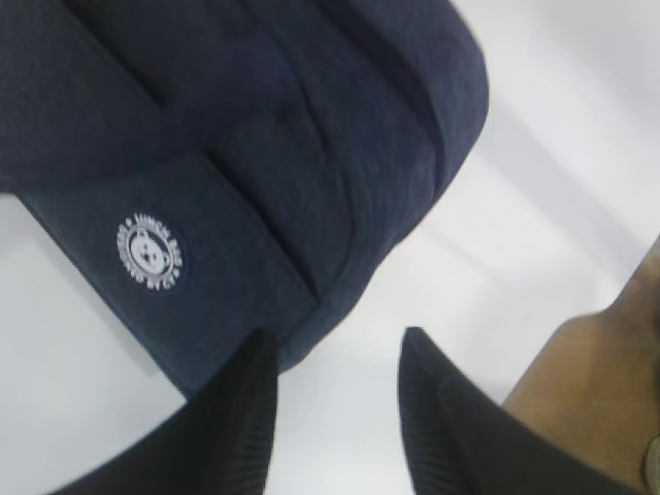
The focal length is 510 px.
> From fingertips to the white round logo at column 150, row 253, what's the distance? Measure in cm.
~13.7 cm
